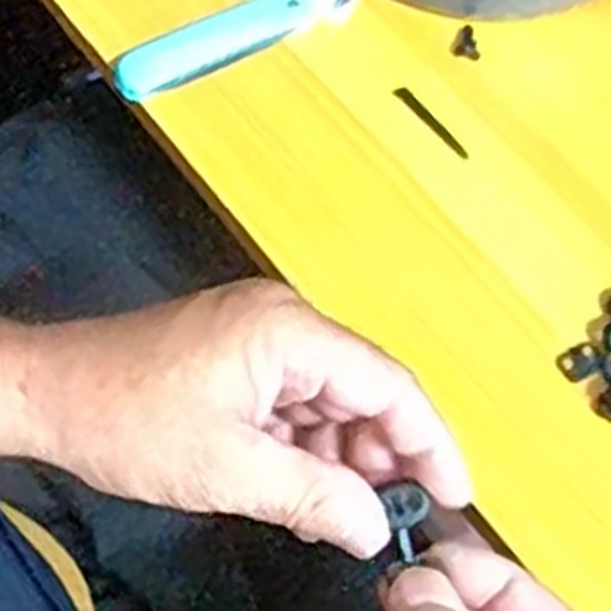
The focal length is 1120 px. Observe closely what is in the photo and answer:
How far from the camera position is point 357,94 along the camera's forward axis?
0.50 metres

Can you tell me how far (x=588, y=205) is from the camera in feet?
1.64

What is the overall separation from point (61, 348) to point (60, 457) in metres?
0.03

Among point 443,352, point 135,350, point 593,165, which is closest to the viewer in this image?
point 135,350

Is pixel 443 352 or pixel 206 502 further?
pixel 443 352

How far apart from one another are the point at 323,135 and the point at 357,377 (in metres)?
0.17

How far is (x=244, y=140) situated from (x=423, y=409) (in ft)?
0.58

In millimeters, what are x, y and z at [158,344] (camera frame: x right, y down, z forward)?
(-45, 12, 339)

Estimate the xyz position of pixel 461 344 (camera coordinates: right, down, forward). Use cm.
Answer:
(6.1, 1.5, 46.5)

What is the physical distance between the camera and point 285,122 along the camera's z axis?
0.49m

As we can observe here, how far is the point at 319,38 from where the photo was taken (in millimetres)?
510

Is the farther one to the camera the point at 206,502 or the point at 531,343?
the point at 531,343

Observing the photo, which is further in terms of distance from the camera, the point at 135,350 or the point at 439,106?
the point at 439,106

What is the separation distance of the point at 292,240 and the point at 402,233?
0.153 feet

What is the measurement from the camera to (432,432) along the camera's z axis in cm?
36.1

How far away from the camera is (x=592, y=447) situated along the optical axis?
1.481ft

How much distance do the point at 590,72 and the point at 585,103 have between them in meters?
0.02

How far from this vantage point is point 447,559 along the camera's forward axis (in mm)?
371

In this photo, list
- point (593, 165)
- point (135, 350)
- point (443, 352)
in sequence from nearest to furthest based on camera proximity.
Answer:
point (135, 350) < point (443, 352) < point (593, 165)

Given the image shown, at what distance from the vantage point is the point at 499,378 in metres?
0.46

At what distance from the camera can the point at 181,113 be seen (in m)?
0.48

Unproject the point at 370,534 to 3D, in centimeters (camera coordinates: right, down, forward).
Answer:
(1.9, 7.1, 36.0)

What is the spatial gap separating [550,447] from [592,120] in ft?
0.51
